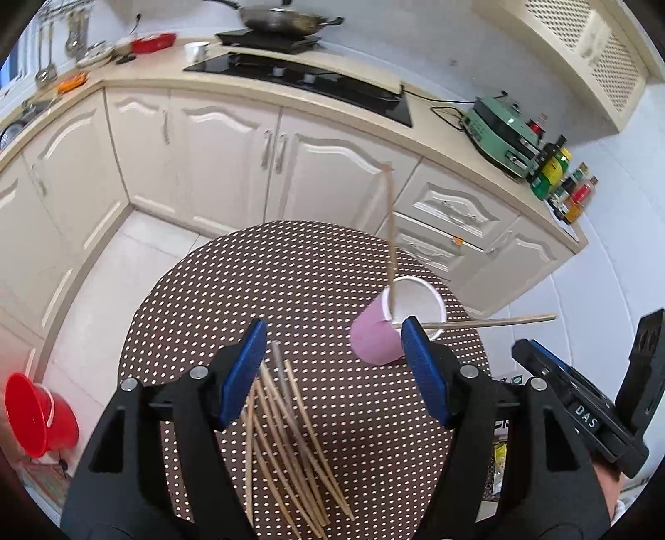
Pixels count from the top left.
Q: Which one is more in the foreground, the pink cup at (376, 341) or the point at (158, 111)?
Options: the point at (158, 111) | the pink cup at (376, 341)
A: the pink cup at (376, 341)
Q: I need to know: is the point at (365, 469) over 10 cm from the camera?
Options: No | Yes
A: Yes
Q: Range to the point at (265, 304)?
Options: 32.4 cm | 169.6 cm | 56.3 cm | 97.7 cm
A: 32.4 cm
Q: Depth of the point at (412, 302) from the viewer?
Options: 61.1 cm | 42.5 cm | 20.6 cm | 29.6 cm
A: 29.6 cm
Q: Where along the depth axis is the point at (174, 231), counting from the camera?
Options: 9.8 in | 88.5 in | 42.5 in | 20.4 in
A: 42.5 in
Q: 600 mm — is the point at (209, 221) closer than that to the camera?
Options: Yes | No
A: No
